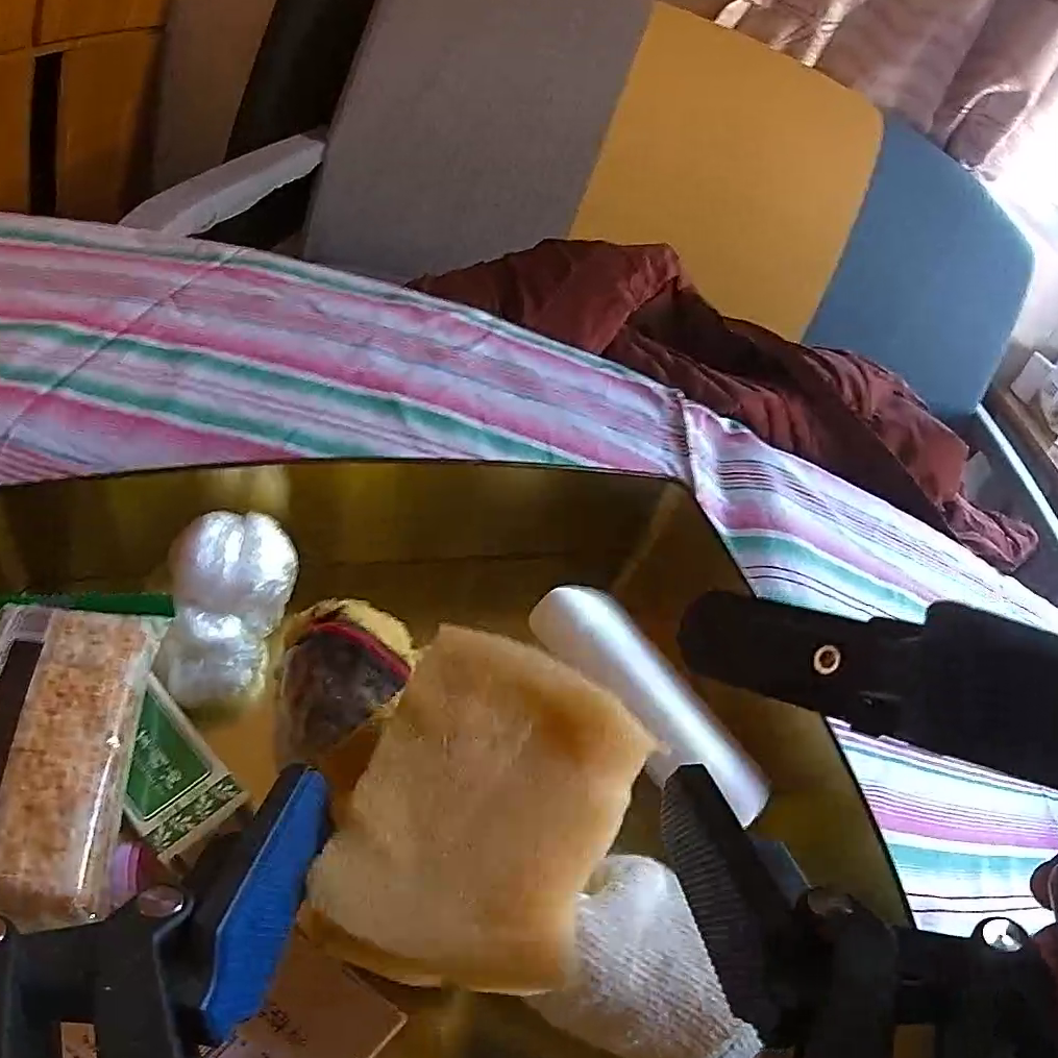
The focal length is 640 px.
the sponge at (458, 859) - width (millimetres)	49
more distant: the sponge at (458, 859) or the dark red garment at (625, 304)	dark red garment
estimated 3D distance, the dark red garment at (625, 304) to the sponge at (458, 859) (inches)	19.8
